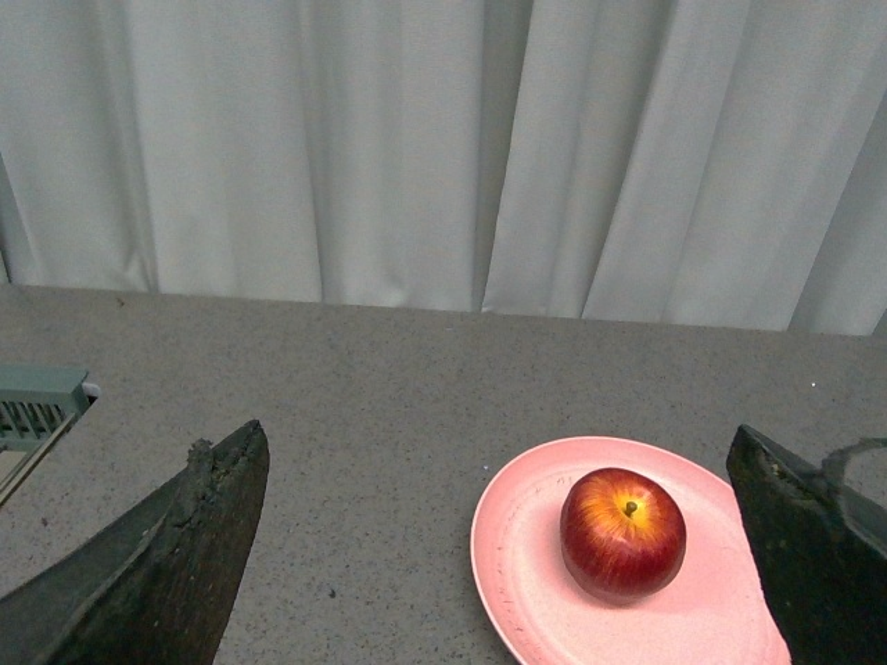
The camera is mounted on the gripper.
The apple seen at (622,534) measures 3 inches across.
